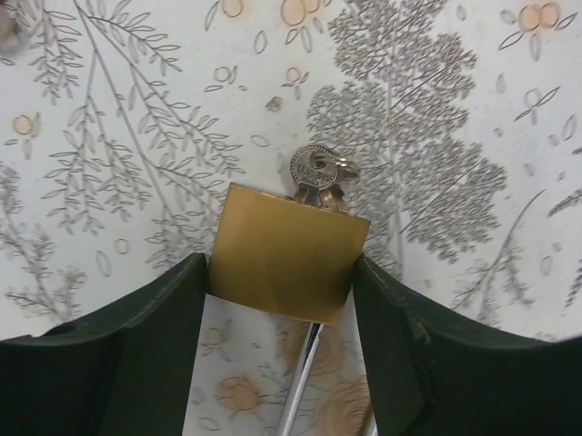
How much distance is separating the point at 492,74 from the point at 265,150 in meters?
0.098

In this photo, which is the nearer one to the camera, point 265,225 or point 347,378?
point 265,225

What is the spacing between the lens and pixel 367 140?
0.482 feet

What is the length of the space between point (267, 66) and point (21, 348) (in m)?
0.128

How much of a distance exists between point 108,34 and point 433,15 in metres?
0.129

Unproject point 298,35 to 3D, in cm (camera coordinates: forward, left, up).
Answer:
(14.1, -0.6, 7.4)

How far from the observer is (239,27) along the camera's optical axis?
0.140 meters

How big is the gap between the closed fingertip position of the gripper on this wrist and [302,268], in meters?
0.013

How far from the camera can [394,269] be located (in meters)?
0.155

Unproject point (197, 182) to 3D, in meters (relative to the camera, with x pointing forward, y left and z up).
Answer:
(0.147, 0.035, 0.016)

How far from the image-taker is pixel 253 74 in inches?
5.60

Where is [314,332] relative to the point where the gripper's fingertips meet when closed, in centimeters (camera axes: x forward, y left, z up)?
(0.7, -1.5, -3.1)

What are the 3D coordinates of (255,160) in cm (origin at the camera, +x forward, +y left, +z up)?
(14.7, 1.1, 2.5)

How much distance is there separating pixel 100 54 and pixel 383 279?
0.137 meters

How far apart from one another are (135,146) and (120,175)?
0.013 m

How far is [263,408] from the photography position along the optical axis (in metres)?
0.161

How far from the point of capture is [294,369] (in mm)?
159

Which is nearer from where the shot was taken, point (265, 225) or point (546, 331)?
point (265, 225)

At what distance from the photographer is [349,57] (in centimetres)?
14.3

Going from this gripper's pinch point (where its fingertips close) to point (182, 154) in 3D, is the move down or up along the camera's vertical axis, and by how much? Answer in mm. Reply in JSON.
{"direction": "up", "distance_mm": 45}

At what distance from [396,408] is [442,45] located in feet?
0.443

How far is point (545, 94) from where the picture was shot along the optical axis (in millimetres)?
147

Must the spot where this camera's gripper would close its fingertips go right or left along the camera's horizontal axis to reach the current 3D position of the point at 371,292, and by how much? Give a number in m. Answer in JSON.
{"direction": "right", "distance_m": 0.030}

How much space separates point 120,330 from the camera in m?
0.073
